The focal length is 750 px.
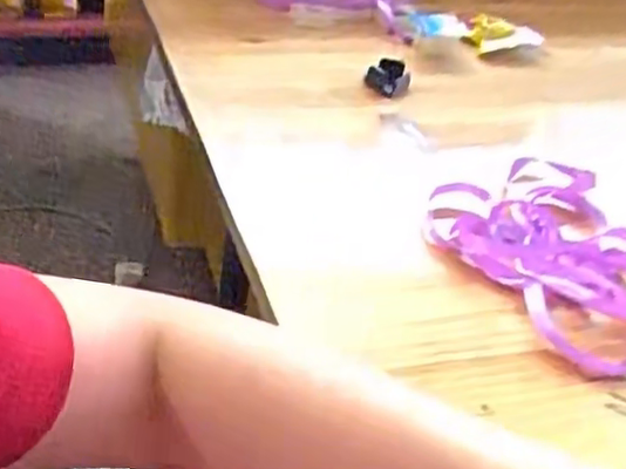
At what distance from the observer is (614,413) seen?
0.407 m

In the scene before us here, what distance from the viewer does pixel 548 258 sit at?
1.614ft

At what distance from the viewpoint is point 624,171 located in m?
0.698

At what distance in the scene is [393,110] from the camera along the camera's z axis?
2.186 ft

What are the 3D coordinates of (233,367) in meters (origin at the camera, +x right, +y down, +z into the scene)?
(-0.033, 0.056, 0.304)

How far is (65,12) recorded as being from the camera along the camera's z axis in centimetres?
221.5

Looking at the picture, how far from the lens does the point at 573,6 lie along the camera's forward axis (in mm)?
964

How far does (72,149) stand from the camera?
78.85 inches

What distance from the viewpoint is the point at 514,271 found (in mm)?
477

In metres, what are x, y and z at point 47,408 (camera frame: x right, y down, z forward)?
(-0.099, 0.065, 0.263)

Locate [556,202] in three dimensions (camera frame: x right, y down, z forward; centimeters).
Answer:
(16.7, -2.0, 55.1)

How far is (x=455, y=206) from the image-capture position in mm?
542
